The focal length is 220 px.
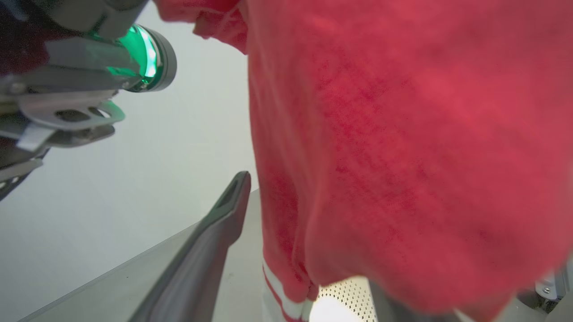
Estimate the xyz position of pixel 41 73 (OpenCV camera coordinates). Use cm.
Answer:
(-8.4, -3.1, 7.1)

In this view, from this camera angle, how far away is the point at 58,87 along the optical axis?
77 millimetres

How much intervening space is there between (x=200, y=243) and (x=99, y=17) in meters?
0.089

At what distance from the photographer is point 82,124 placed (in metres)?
0.079

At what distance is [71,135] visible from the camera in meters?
0.078

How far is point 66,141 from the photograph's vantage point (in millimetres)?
78

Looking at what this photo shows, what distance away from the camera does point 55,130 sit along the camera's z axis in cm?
7.2

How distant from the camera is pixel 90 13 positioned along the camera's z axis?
7.2 centimetres

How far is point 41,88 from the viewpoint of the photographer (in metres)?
0.070

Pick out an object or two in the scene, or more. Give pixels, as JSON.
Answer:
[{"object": "basket", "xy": [347, 292]}]

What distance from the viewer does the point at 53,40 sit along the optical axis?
0.073m

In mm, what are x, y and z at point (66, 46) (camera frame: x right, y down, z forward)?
(-83, -44, 78)
